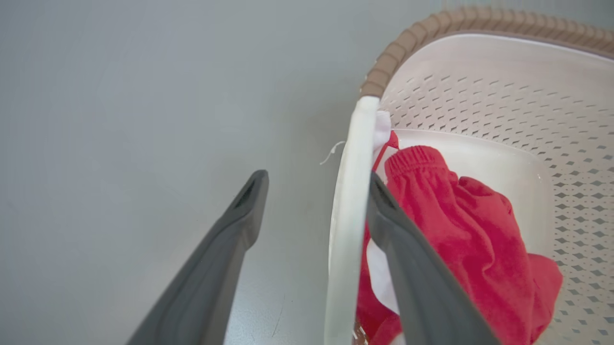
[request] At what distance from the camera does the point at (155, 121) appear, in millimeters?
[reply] 246
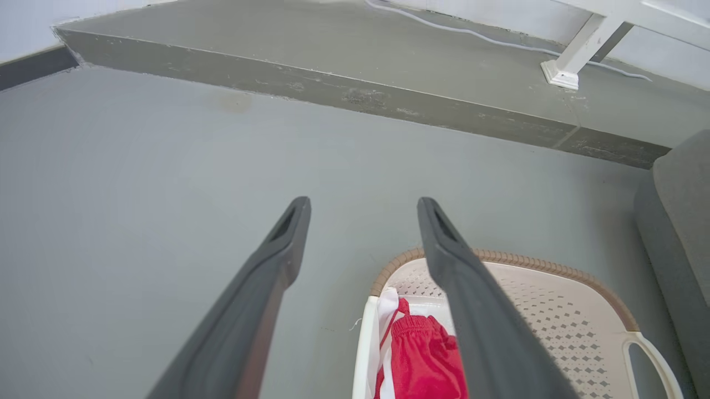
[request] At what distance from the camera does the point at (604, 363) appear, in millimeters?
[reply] 277
